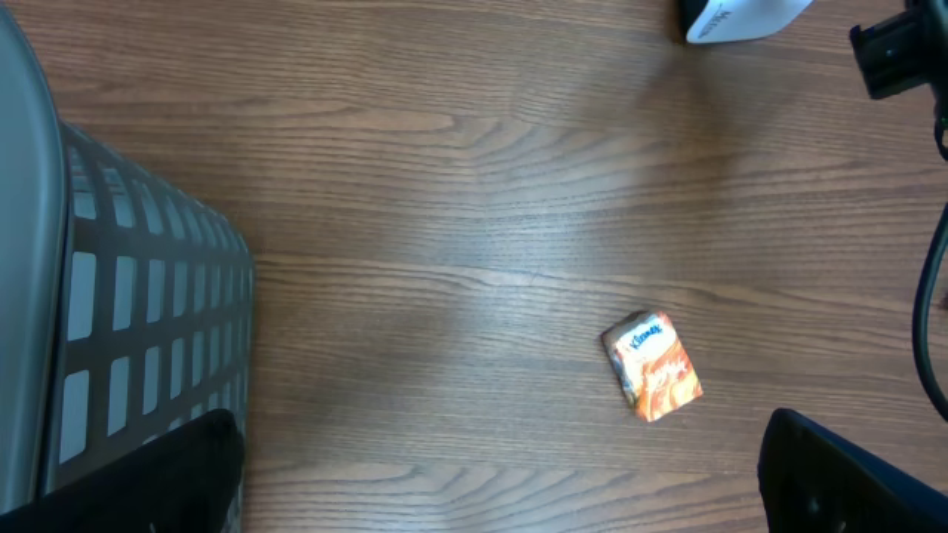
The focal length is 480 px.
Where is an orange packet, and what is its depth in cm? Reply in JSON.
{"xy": [649, 360], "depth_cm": 37.5}
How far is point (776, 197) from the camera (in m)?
0.419
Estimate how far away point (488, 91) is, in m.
0.397
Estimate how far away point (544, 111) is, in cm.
40.1
